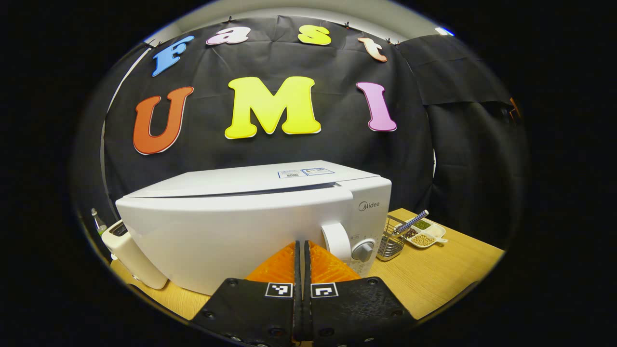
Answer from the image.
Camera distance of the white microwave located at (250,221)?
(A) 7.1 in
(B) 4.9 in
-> B
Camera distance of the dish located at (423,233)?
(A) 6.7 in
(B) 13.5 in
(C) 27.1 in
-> B
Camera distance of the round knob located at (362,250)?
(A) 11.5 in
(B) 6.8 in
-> B
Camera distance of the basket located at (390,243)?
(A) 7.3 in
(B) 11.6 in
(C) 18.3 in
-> B
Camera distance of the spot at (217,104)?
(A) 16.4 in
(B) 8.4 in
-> A
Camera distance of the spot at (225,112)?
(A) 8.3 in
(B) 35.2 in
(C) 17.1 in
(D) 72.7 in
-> C
